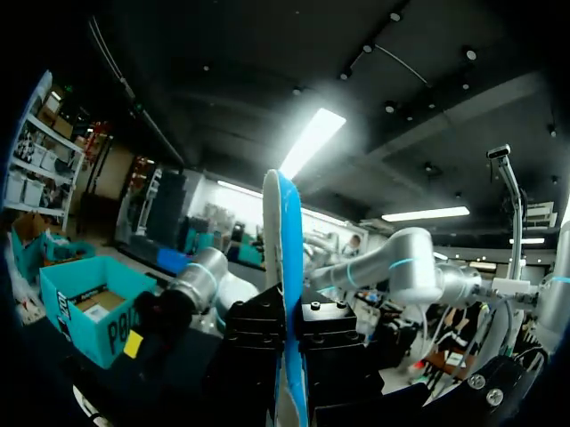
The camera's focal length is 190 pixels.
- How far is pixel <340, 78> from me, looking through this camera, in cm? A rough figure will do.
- 154 centimetres, roughly.
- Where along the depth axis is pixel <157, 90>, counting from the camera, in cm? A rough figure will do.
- Roughly 196 centimetres from the viewpoint.
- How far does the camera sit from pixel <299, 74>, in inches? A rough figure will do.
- Around 65 inches.
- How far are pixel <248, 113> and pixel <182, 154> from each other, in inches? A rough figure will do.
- I get 95 inches.
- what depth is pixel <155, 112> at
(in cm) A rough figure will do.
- About 244 centimetres.
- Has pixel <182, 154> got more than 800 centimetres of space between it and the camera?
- No.
